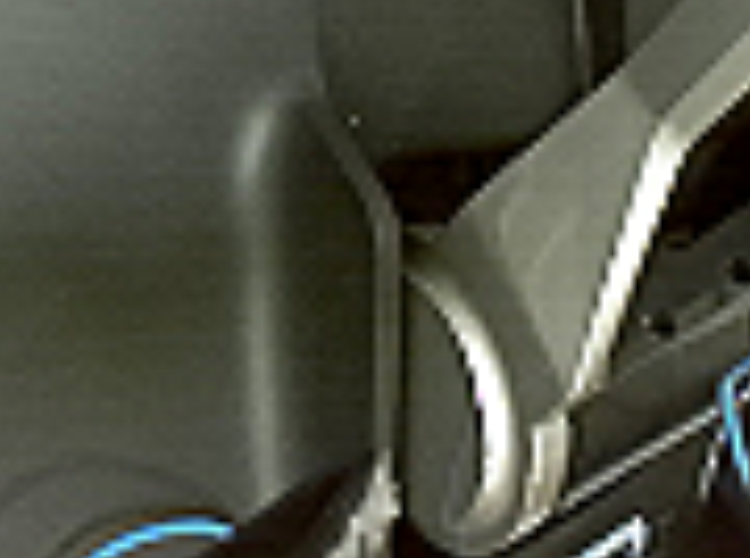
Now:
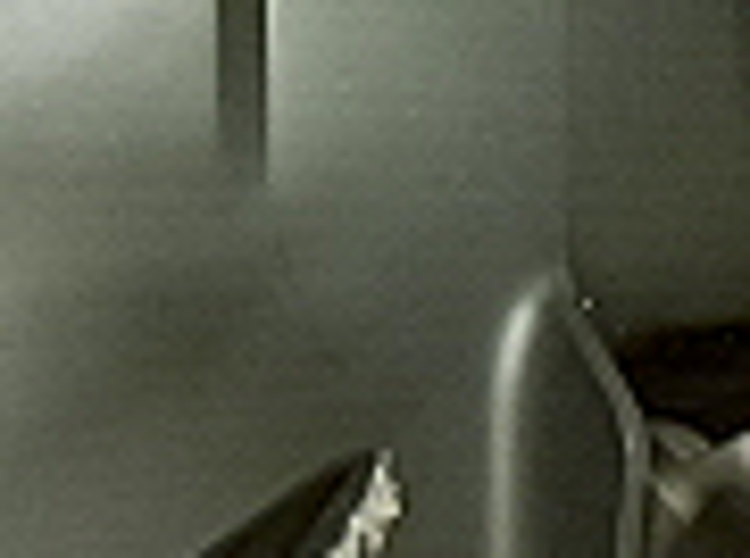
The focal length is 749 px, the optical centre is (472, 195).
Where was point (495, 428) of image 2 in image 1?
[247, 238]
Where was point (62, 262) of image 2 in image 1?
out of view
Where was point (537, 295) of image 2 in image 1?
[285, 94]
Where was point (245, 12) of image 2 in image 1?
out of view
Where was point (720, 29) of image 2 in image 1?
out of view
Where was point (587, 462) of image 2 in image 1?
[343, 258]
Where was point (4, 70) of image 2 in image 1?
out of view
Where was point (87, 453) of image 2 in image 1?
out of view
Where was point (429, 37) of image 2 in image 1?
out of view
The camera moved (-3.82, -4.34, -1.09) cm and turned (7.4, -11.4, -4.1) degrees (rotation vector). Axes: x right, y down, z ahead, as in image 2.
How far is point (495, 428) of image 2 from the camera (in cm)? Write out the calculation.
In image 1: (247, 238)
Lens distortion: small
Without the rotation = (247, 238) rotated by (-7.4, 11.4, 4.1) degrees = (394, 322)
Disparity in y = 322 - 428 = -106 px
Pixels from centre = 322 - 195 = 127 px
Depth = (focal length * move down - pixels from centre * move ahead) / disparity = (749 * (-4.34) - 127 * (-1.09)) / (-106) = (-3250.66 - (-138.43)) / (-106) = -3112.23 / (-106) = 29.4 cm
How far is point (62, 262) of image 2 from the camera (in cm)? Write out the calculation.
In image 1: out of view, so can't triangulate
Depth: about 21.5 cm
